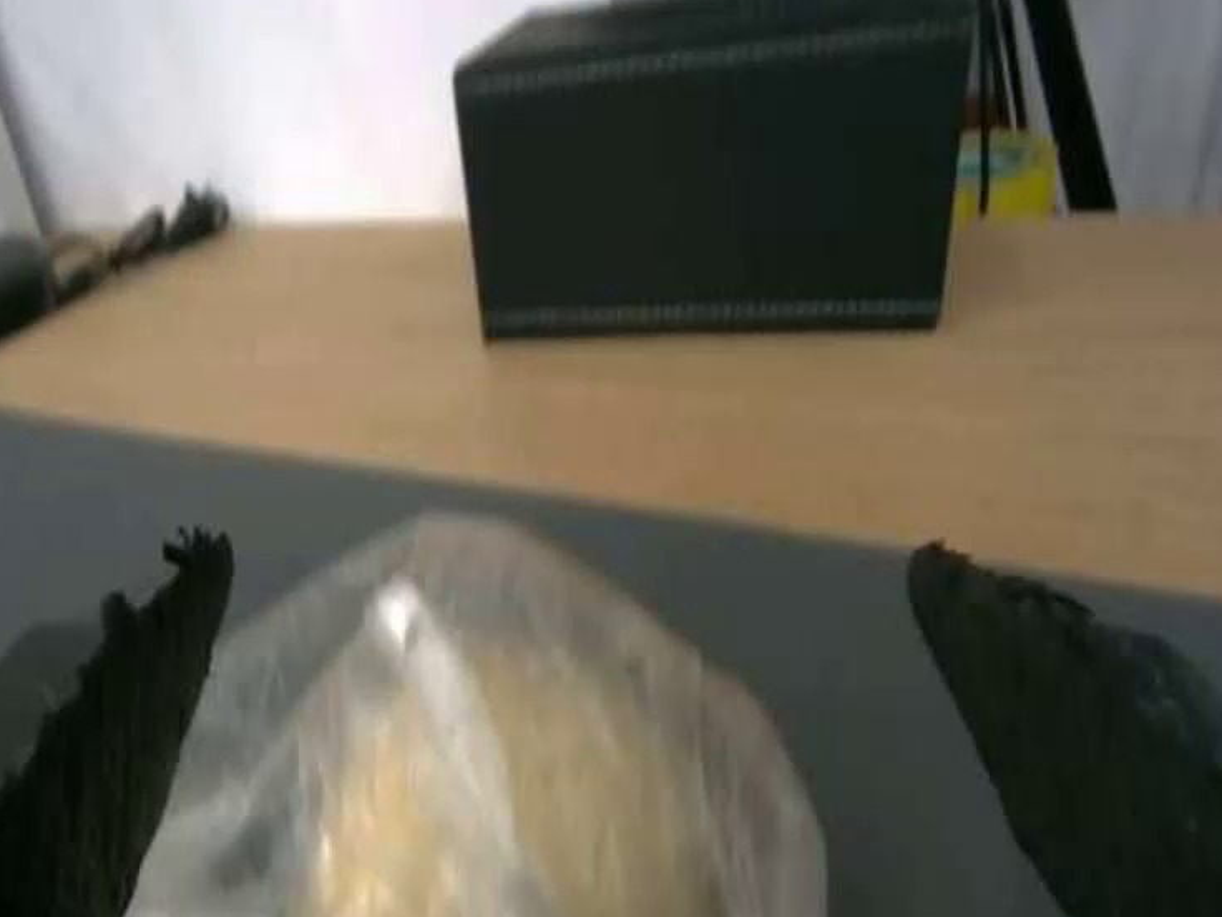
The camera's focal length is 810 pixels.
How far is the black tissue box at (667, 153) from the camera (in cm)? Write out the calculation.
Actual span ≈ 19.5 cm
Edges: (463, 158), (956, 146)
Span in pixels = √((956 - 463)² + (158 - 146)²) = 493 px
Distance = focal length × actual span / span in pixels = 810 × 19.5 / 493 = 32.0 cm
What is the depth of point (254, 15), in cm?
54.6
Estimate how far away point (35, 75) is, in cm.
64.7
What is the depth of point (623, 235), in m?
0.350
